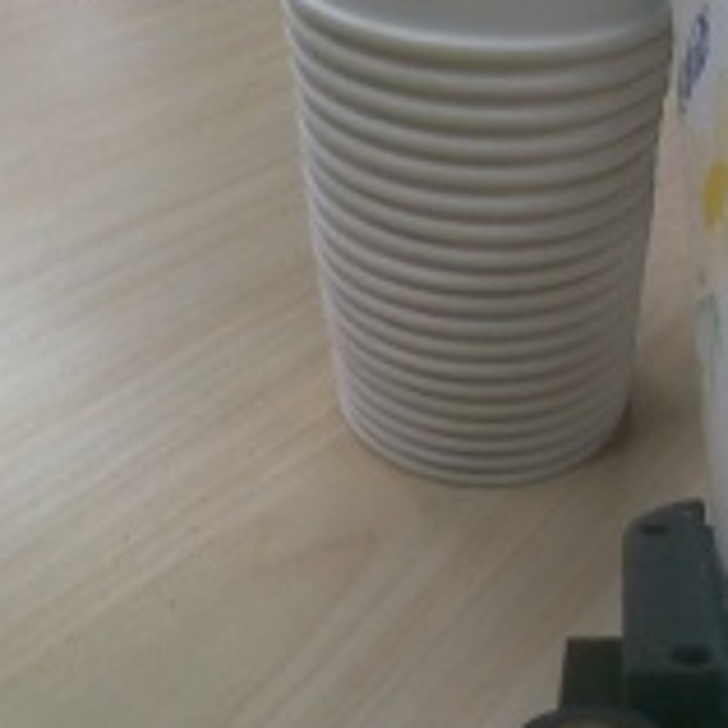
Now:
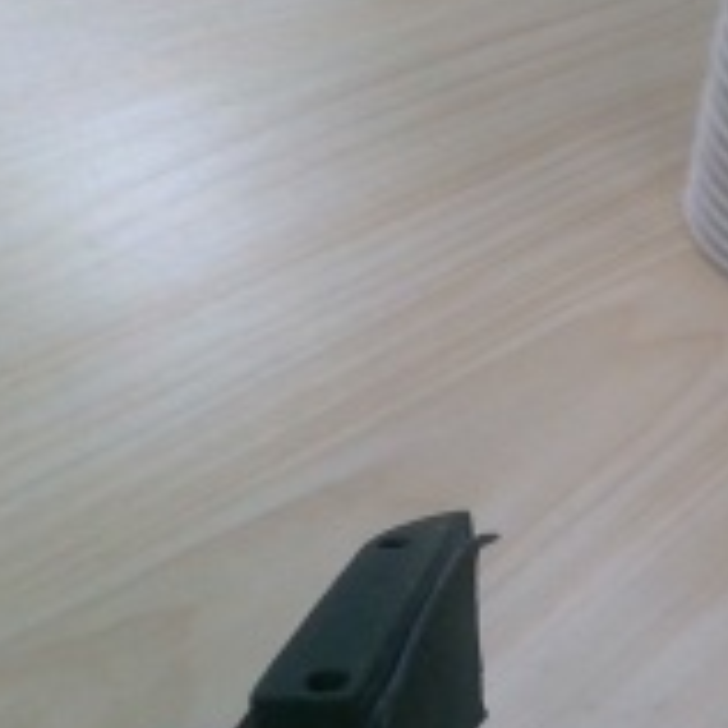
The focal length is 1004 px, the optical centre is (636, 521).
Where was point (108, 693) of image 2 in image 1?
out of view
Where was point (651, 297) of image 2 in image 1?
[298, 500]
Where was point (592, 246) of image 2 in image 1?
[231, 450]
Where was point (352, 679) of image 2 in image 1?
on the gripper
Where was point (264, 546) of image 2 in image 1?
out of view
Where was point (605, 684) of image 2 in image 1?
out of view
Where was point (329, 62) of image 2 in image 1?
out of view
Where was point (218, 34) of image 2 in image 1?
out of view
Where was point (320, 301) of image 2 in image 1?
out of view
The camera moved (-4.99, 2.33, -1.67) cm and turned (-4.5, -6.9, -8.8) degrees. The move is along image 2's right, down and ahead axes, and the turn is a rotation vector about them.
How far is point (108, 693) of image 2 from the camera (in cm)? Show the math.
In image 1: out of view, so can't triangulate
Estimated depth ≈ 17.1 cm
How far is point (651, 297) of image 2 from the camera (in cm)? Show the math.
In image 1: (298, 500)
Lens distortion: small
With the camera's turn undone = (298, 500) rotated by (4.5, 6.9, 8.8) degrees = (439, 382)
Disparity in x = 439 - 651 = -212 px
Pixels from centre = 439 - 636 = -197 px
Depth = (focal length · move right - pixels from centre · move ahead) / disparity = (1004 · (-4.99) - (-197) · (-1.67)) / (-212) = (-5009.96 - 328.99) / (-212) = -5338.95 / (-212) = 25.2 cm
